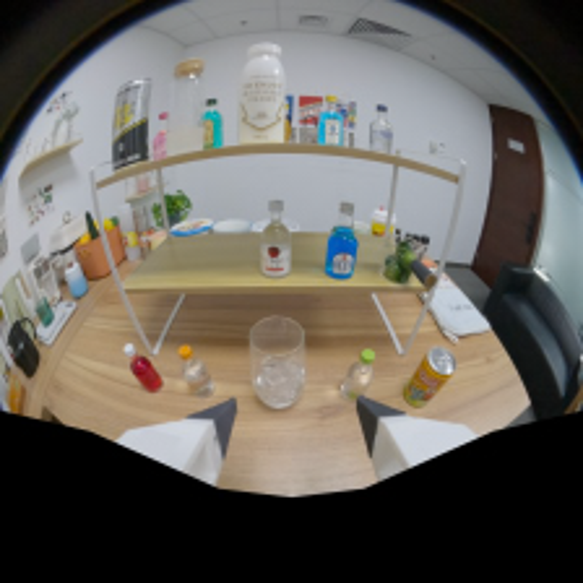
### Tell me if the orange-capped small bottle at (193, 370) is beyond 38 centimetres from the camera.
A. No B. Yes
A. No

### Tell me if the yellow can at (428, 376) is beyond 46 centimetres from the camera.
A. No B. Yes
A. No

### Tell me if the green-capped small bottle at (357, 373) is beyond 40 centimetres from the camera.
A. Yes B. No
B. No

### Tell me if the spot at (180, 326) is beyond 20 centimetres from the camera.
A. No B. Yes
B. Yes

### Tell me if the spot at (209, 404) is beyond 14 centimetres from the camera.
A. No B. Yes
B. Yes

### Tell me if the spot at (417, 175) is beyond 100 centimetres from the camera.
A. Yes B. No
A. Yes

